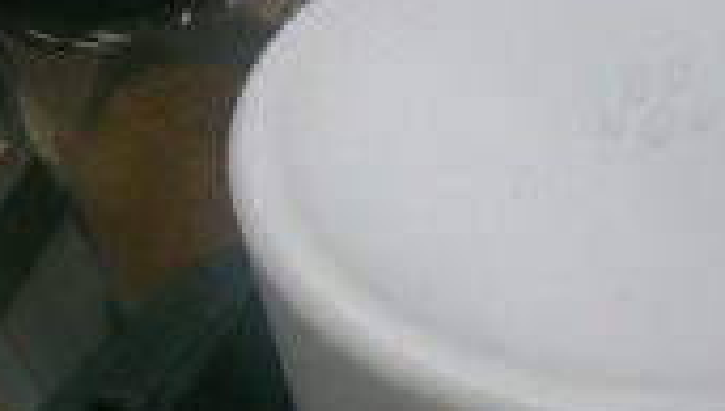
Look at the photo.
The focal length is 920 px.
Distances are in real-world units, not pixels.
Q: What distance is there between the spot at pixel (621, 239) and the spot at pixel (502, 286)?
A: 10 mm
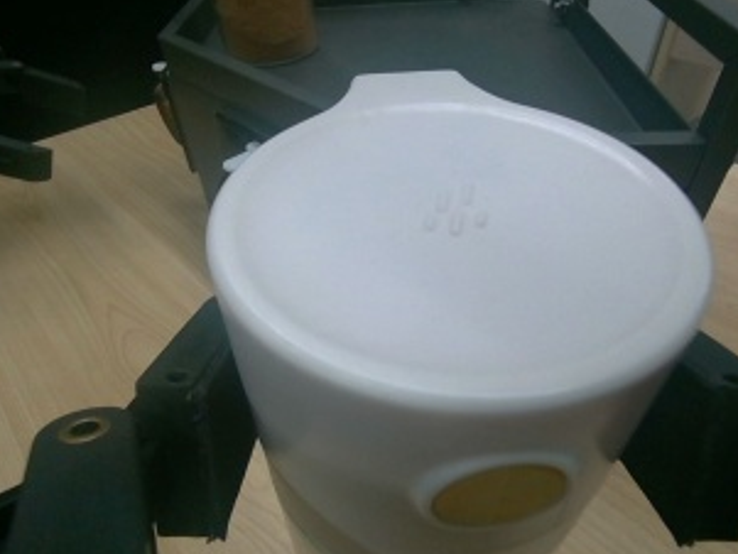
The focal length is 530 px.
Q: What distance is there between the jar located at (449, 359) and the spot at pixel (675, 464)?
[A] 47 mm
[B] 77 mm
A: A
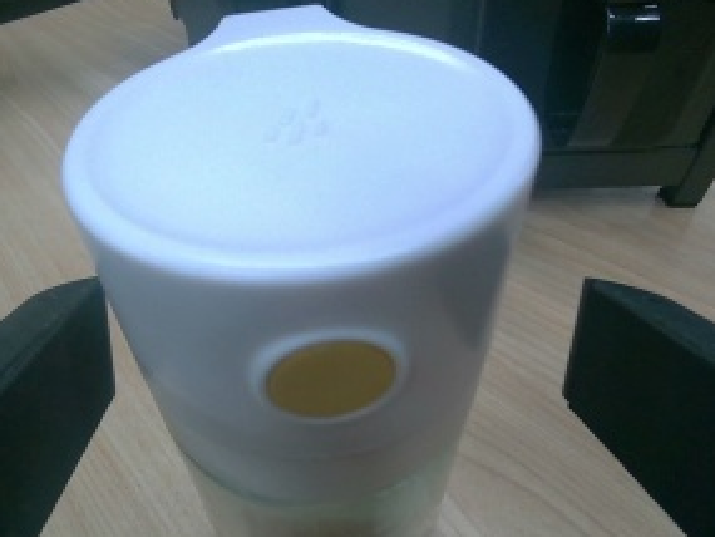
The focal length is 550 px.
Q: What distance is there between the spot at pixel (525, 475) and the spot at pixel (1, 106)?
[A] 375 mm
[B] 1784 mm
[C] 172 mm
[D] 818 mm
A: A
